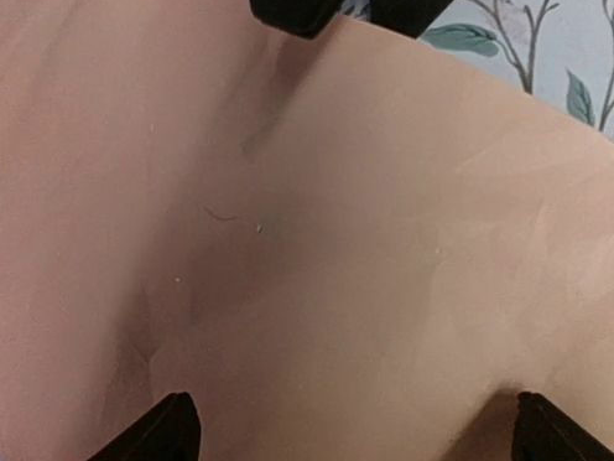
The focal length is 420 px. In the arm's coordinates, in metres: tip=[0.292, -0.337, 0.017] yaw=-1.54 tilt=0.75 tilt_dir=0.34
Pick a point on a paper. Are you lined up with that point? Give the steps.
Paper: pixel (338, 237)
Where the gripper would land if lowered straight down: (367, 410)
Gap right in the picture ≈ -0.008 m
Gap up in the picture ≈ 0.048 m
Picture right, in the arm's axes = (cos(yaw), sin(yaw)) = (cos(-1.54), sin(-1.54)) = (0.031, -1.000)
Picture up, in the arm's axes = (-sin(yaw), cos(yaw)) = (1.000, 0.031)
Move = gap right · picture right + gap up · picture up = -0.008 · (0.031, -1.000) + 0.048 · (1.000, 0.031) = (0.048, 0.009) m
Goal = tip + move = (0.292, -0.337) + (0.048, 0.009) = (0.340, -0.328) m
Distance to move = √(0.048² + 0.009²) = 0.049 m
Lined up (within 0.02 m)? 0.049 ≥ 0.02, so no
